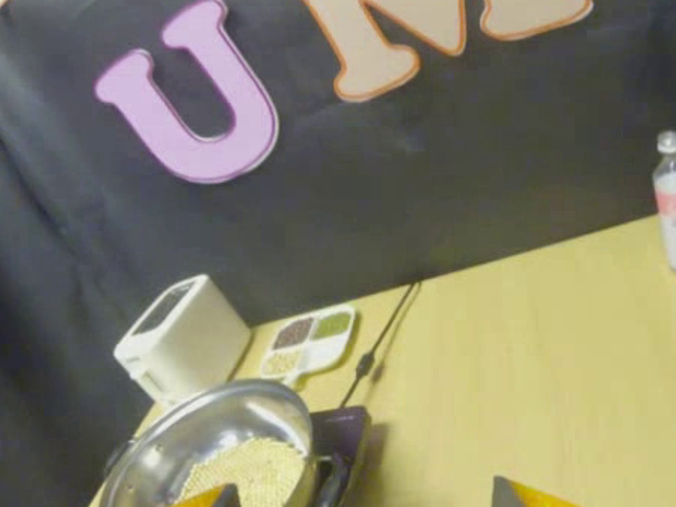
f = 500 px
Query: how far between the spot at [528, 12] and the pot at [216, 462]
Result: Straight line: 0.728 metres.
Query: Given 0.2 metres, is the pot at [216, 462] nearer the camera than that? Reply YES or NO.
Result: NO.
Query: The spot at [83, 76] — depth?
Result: That's 0.668 metres.
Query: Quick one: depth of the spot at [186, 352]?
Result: 0.711 metres, roughly.
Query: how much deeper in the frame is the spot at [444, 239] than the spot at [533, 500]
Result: About 0.635 metres further away.
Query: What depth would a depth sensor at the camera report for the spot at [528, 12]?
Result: That's 0.524 metres.
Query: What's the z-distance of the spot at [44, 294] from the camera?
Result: 0.767 metres from the camera.
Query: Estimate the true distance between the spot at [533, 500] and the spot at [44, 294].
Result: approx 0.885 metres
